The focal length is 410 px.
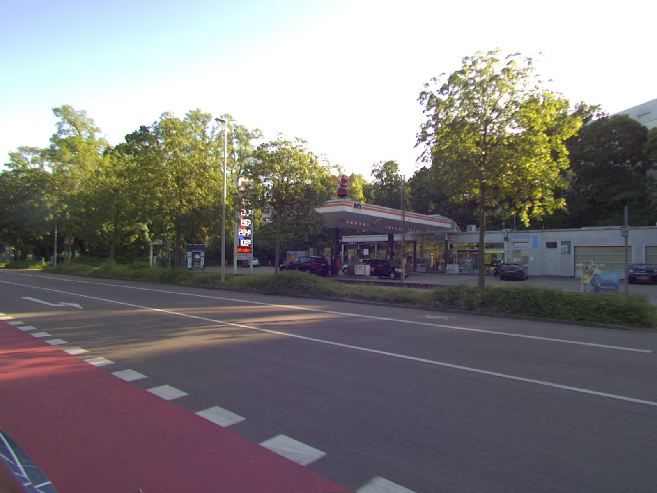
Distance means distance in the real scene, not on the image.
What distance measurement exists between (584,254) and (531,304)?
2819 centimetres

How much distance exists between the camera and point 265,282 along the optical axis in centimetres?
1881

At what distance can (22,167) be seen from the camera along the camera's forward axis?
6896 cm

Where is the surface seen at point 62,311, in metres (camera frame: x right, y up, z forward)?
(-7.19, -1.71, 11.19)

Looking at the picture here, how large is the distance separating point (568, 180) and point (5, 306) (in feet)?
54.7

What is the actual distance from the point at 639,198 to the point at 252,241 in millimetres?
43050

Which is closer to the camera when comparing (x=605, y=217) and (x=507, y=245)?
(x=507, y=245)

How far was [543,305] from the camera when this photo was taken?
1106 centimetres

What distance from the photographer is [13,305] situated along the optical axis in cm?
1279

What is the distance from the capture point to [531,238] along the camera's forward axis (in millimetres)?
36996

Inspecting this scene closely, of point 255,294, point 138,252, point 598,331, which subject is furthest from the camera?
point 138,252

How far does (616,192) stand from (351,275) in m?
36.7

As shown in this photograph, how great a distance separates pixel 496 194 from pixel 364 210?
49.3 ft

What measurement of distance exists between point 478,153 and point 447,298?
4.55m

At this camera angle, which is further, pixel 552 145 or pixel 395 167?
pixel 395 167

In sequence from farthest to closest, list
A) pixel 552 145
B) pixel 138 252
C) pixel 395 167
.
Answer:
1. pixel 395 167
2. pixel 138 252
3. pixel 552 145

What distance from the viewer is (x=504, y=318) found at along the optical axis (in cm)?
1121

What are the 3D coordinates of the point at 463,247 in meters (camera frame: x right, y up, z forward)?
(16.73, -0.16, 50.40)

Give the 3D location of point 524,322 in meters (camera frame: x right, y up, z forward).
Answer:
(4.99, -1.88, 10.34)

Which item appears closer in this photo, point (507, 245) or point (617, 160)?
point (507, 245)

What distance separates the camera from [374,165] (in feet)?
219

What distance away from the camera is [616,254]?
32.9m

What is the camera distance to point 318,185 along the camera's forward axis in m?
18.2
